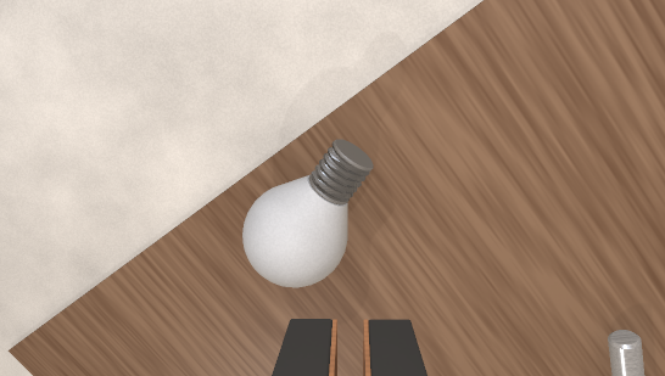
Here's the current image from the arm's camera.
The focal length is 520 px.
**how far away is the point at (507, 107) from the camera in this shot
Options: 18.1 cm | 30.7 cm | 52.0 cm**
18.1 cm

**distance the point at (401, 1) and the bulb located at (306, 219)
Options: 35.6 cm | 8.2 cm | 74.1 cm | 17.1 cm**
8.2 cm

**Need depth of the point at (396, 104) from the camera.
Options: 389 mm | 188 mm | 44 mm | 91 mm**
188 mm

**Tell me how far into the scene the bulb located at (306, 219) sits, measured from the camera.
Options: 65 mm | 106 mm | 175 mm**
175 mm

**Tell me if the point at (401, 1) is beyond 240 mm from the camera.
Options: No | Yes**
No

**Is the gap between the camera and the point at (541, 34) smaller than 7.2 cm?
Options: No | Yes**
No

